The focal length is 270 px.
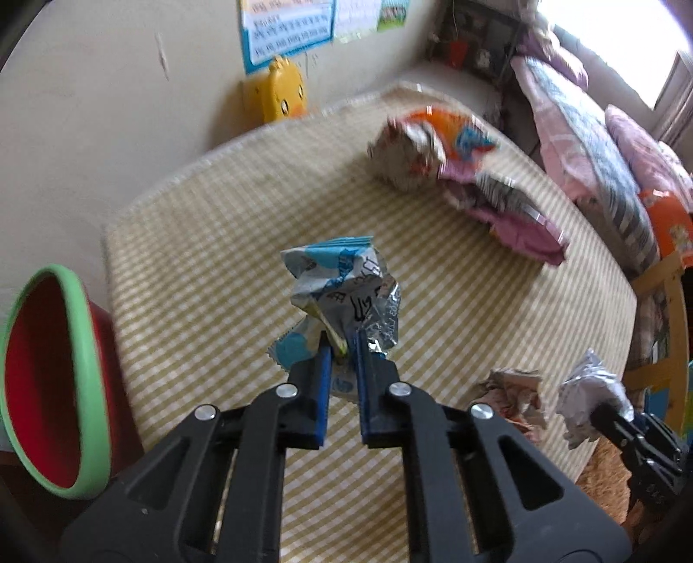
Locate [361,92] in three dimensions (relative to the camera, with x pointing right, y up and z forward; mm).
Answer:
(79, 842, 1047)

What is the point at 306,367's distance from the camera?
9.4 cm

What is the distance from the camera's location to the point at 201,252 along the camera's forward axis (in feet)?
0.651

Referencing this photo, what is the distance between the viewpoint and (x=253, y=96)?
524 millimetres

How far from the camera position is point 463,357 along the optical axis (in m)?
0.182

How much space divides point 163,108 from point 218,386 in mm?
476

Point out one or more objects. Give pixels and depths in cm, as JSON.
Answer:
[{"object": "checked table", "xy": [216, 260], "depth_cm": 19.7}, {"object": "orange bag", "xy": [454, 130], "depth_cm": 24.7}, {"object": "yellow duck box", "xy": [277, 91], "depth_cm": 47.9}]

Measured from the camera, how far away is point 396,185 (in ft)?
0.773

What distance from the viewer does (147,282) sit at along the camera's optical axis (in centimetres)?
18.0

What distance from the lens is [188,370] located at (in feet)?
0.514

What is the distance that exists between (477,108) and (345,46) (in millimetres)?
1027

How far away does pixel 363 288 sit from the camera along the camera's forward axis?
104 mm

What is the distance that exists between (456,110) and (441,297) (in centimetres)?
32.5

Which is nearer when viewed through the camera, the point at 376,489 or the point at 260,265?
the point at 376,489

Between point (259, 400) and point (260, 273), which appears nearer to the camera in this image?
point (259, 400)

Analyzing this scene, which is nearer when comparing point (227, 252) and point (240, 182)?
point (227, 252)

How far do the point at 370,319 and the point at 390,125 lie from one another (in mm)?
166

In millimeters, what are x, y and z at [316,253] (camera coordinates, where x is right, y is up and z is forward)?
(-12, 8, 113)
